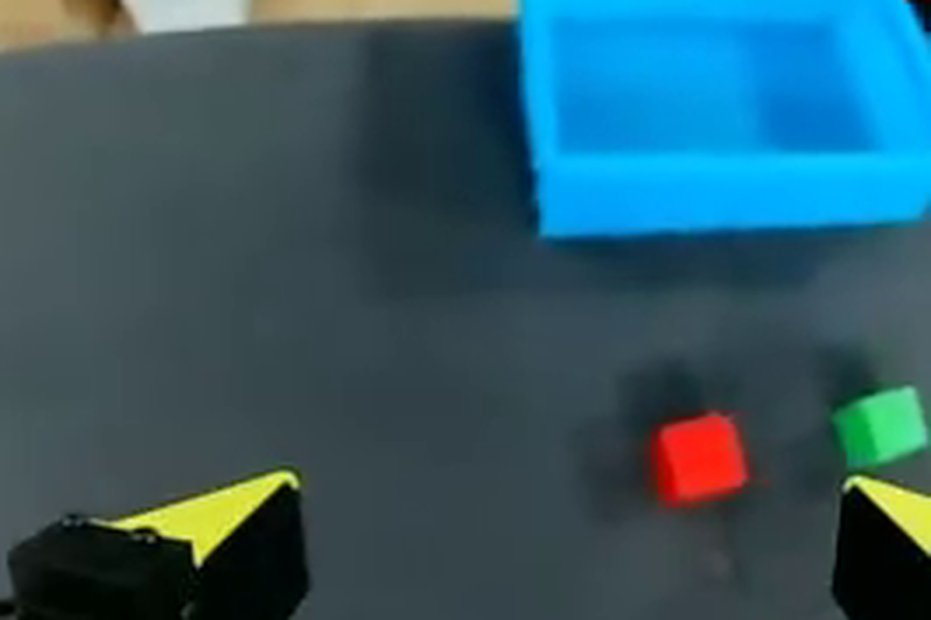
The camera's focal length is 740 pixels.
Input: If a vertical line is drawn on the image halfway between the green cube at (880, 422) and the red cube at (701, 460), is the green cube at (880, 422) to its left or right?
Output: right
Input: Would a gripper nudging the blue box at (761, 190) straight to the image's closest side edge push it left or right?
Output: right
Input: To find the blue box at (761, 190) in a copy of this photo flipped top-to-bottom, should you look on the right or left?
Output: right
